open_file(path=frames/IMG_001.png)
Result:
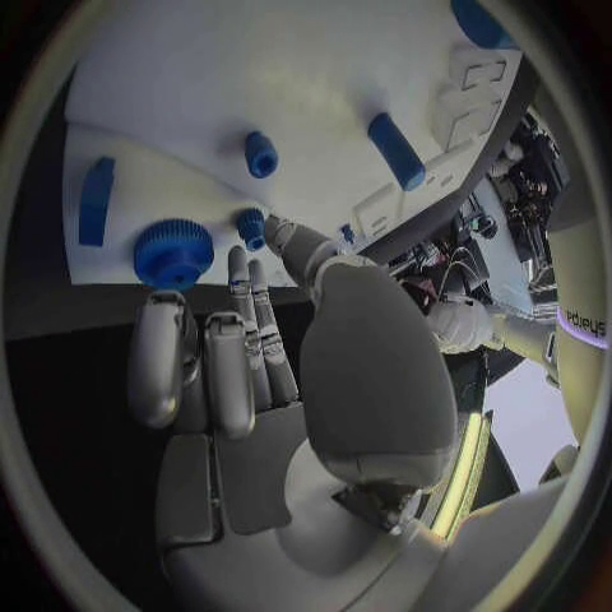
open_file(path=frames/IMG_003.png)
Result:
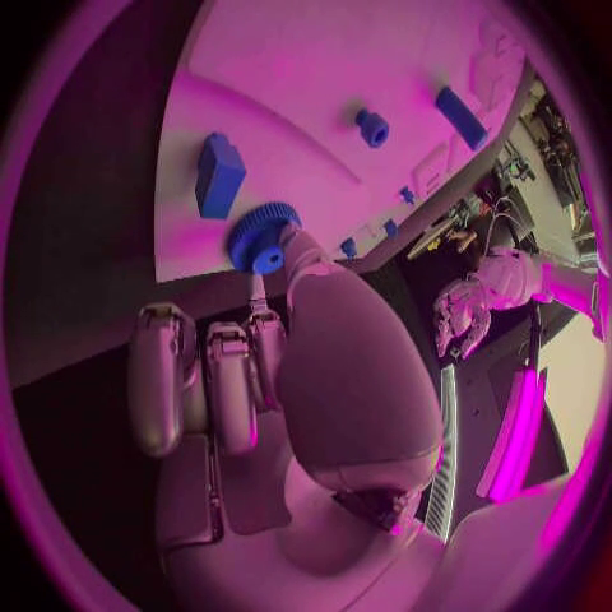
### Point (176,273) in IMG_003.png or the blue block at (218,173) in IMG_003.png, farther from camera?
Point (176,273) in IMG_003.png.

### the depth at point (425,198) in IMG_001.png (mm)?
Approx. 206 millimeters.

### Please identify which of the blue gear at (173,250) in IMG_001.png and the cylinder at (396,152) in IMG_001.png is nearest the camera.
The cylinder.

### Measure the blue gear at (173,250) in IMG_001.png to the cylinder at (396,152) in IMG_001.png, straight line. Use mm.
Approx. 141 millimeters.

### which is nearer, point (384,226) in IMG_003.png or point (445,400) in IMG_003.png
Point (384,226) in IMG_003.png.

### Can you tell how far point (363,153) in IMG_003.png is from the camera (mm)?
Approx. 94 millimeters.

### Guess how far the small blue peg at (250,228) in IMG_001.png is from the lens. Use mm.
Approx. 112 millimeters.

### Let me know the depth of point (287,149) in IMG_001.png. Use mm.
Approx. 76 millimeters.

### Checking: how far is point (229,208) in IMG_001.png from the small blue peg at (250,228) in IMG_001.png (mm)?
Approx. 18 millimeters.

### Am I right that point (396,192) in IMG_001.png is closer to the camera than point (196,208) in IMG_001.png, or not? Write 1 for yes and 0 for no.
0

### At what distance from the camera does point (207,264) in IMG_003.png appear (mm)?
Approx. 126 millimeters.

